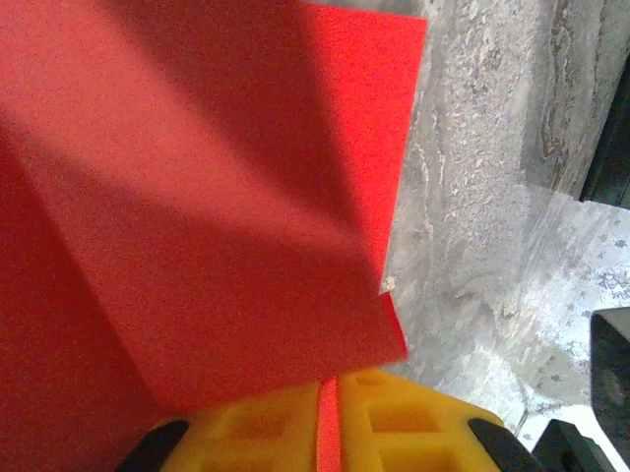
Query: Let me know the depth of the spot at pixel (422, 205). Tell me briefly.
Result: 0.103 meters from the camera.
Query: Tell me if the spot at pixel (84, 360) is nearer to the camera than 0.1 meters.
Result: yes
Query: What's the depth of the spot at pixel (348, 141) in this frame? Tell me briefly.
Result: I'd estimate 0.071 meters.
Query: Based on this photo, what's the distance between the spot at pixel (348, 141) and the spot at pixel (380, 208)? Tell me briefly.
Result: ~0.021 meters
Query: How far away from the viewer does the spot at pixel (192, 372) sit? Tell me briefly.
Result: That's 0.066 meters.
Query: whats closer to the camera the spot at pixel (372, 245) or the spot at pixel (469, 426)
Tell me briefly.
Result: The spot at pixel (469, 426) is closer to the camera.
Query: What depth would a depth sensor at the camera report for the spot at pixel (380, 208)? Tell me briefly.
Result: About 0.086 meters.
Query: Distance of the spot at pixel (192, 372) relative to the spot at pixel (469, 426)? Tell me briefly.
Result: My estimate is 0.046 meters.
